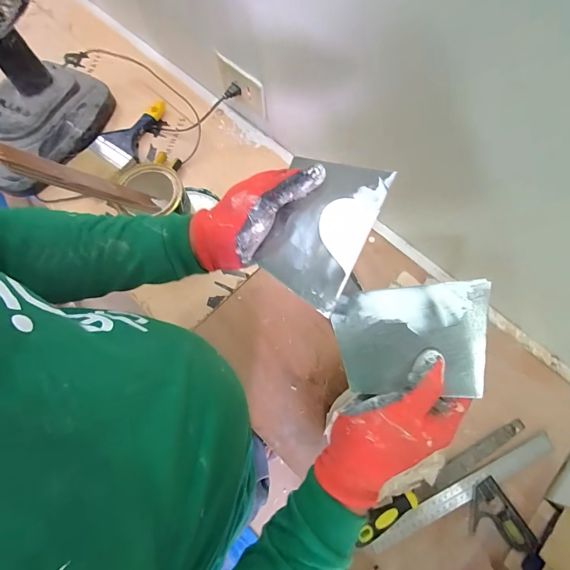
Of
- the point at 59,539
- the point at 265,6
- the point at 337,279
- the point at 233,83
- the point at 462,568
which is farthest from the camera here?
the point at 265,6

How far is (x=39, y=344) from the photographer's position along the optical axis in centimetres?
21.4

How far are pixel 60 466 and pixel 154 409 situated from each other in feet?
0.267

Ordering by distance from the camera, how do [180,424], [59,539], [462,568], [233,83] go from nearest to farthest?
[59,539]
[180,424]
[462,568]
[233,83]

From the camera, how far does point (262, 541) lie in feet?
0.992

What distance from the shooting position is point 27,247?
1.056 ft

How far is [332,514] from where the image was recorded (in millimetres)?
278

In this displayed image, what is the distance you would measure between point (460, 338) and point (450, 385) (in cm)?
4.1

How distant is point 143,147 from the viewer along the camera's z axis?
724 millimetres

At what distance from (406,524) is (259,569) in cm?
28.5

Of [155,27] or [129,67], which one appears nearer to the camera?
[129,67]

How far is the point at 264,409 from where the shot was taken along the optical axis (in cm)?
53.7

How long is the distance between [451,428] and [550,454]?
35.0cm

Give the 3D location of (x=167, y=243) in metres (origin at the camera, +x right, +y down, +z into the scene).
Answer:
(-0.116, -0.041, 0.334)

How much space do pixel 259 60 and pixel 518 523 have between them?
2.724 ft

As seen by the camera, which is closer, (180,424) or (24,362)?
(24,362)

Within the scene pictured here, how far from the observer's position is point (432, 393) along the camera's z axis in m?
0.278

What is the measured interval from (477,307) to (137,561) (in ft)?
0.989

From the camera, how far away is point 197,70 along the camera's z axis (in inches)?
39.90

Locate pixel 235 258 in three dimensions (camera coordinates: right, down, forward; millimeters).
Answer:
(-50, -27, 341)

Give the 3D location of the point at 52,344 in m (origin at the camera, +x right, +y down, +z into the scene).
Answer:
(-0.152, 0.039, 0.221)

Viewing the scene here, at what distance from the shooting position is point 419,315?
12.14 inches
